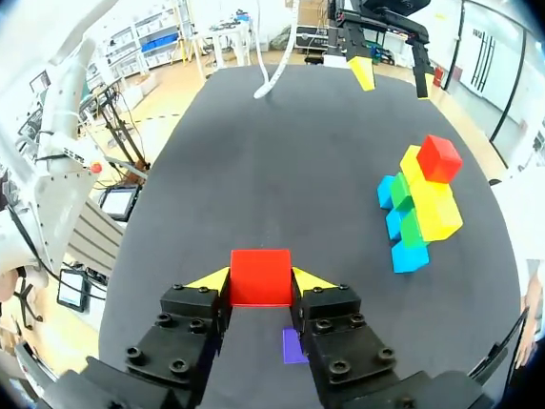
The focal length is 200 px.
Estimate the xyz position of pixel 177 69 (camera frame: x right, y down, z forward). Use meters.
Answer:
(-1.773, -2.529, 2.841)

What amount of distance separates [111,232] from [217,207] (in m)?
0.45

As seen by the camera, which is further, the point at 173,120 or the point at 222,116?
the point at 173,120

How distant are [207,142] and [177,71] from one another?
3.67 metres

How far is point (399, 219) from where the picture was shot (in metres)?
0.18

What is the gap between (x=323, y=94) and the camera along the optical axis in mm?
382

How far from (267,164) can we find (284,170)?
2.5cm

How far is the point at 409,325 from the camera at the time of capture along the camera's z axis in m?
0.14

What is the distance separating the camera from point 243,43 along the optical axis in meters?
1.98

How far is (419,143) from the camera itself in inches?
11.53

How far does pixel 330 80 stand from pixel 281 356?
1.811ft

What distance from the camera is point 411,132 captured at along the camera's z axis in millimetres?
311

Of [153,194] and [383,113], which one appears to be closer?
[153,194]

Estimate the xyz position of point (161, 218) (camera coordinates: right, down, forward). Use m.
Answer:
(-0.140, 0.019, 0.227)

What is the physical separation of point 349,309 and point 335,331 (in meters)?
0.01

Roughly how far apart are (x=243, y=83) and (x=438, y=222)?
483mm

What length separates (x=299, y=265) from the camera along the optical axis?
0.631 ft

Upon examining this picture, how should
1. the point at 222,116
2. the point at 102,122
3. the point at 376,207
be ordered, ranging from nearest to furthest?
the point at 376,207
the point at 222,116
the point at 102,122

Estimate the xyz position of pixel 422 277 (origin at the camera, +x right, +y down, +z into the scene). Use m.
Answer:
(0.170, 0.085, 0.170)

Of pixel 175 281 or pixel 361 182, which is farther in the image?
pixel 361 182

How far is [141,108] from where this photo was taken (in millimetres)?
2051

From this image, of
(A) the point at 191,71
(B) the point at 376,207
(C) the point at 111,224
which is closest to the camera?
(B) the point at 376,207

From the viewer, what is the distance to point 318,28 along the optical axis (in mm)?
2334
